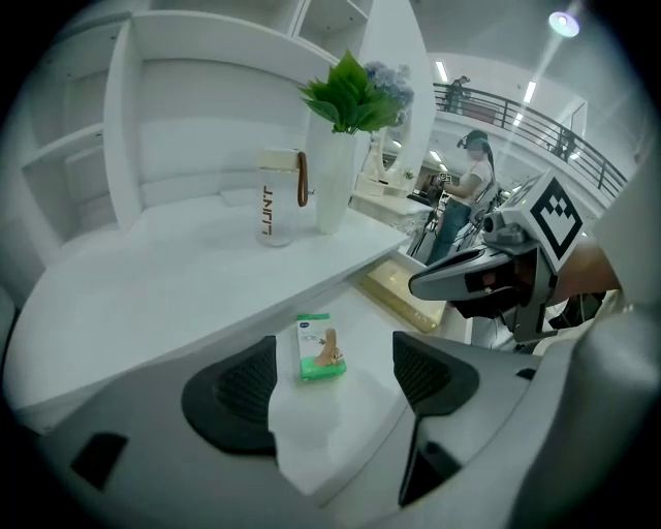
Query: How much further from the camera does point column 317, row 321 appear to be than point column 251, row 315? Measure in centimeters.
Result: 12.9 centimetres.
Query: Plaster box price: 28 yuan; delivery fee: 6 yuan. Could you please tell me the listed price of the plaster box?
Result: 28 yuan
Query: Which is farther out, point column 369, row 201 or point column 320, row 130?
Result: Point column 369, row 201.
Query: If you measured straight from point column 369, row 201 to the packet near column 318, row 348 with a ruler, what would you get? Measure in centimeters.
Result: 93.7 centimetres.
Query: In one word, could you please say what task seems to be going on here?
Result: Grasping
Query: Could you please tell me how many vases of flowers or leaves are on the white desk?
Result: One vase
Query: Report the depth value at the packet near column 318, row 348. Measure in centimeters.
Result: 24.3 centimetres.
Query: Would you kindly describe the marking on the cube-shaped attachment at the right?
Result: It has a black and white, blocky square marker pattern.
